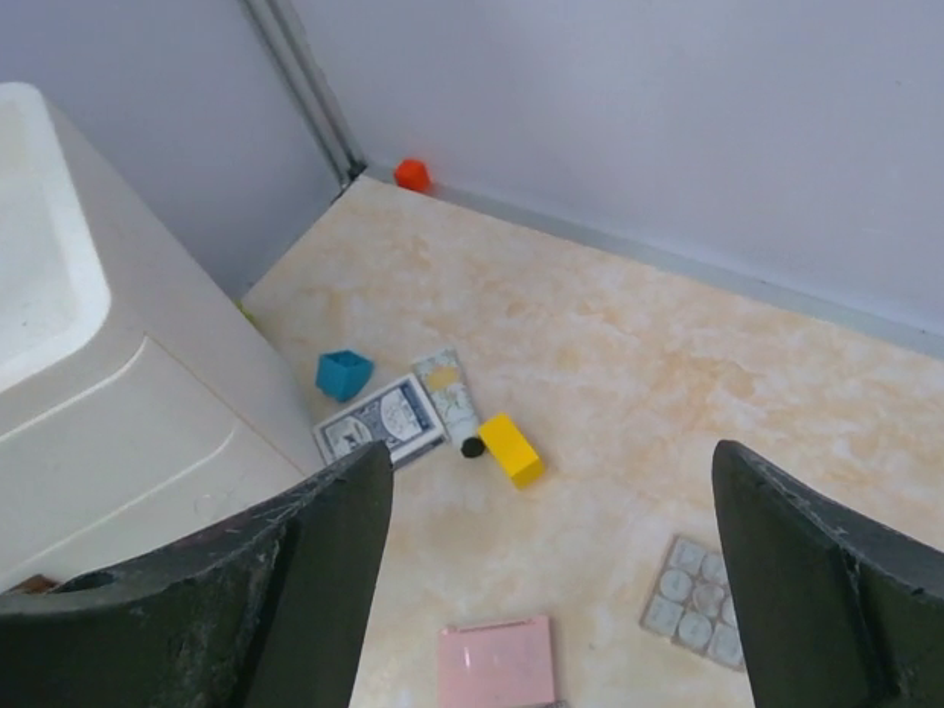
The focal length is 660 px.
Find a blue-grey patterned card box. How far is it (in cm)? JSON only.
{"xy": [381, 419], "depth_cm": 51.3}
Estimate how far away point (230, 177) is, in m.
0.657
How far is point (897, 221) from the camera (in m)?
0.467
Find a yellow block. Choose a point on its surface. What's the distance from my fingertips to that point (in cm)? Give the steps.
Where the fingertips would meet: pixel (552, 456), depth ≈ 14.9 cm
Yellow block: pixel (510, 449), depth ≈ 47.6 cm
Ahead = object depth − fingertip depth = 47.6 − 14.9 = 32.7 cm
Right of the fingertips ≈ -3.9 cm
Down from the fingertips ≈ 4.0 cm
Straight-line distance = √(ahead² + right² + down²) = √(32.7² + (-3.9)² + 4.0²) = 33.2 cm
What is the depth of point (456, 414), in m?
0.504
